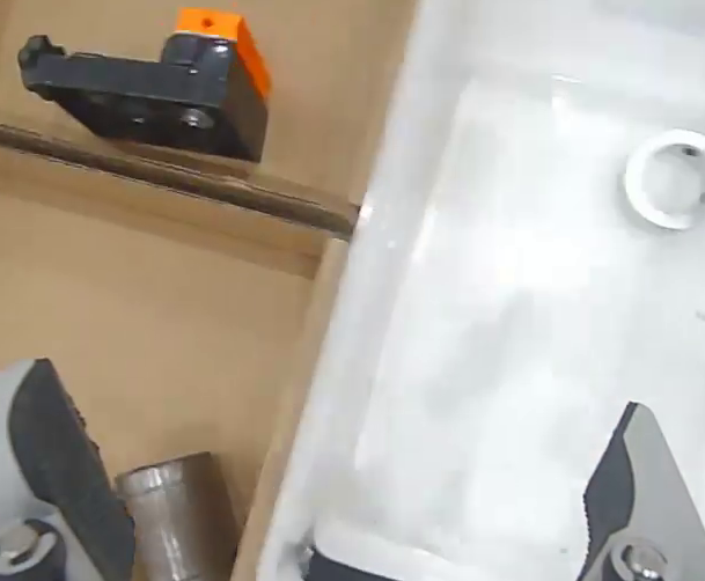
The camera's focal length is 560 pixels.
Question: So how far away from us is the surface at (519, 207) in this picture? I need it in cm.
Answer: 30.4

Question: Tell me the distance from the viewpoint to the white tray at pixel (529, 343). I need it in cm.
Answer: 29.4

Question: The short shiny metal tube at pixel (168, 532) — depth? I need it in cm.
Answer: 26.0

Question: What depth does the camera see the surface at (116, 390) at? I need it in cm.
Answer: 32.4

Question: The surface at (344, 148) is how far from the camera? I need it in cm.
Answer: 32.4

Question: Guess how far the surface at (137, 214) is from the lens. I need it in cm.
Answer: 33.8

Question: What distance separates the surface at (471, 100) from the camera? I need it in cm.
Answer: 31.4

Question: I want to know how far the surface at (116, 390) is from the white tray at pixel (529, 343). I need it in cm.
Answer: 24.0

